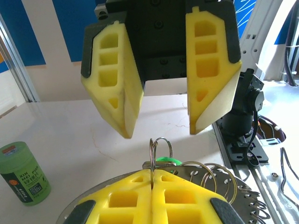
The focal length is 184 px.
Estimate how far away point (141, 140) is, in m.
0.45
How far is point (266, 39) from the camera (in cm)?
31.5
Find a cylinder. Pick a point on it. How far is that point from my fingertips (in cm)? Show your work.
Where the fingertips would meet: at (152, 180), depth ≈ 9.4 cm
Cylinder: at (22, 173), depth ≈ 28.9 cm
Ahead = object depth - fingertip depth = 28.9 - 9.4 = 19.5 cm
Right of the fingertips ≈ -20.4 cm
Down from the fingertips ≈ 6.4 cm
Straight-line distance = √(ahead² + right² + down²) = √(19.5² + (-20.4)² + 6.4²) = 28.9 cm
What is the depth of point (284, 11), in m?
0.31
